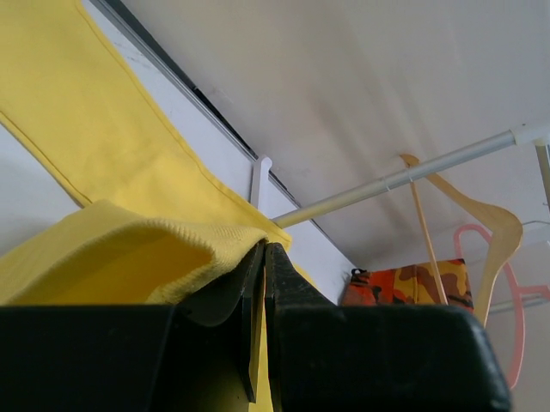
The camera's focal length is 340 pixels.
depth reading for point x=71, y=15 (centimetres): 45.7
depth reading for point x=162, y=145 (centimetres): 50.6
depth reading for point x=241, y=75 (centimetres): 62.8
depth reading for point x=473, y=288 (centimetres): 84.4
depth reading for point x=340, y=151 (centimetres): 74.3
depth reading for point x=241, y=391 (centimetres): 8.2
direct distance point x=340, y=151–point x=456, y=171 (centimetres): 27.0
line length point x=473, y=288 to point x=241, y=75 (centimetres): 75.6
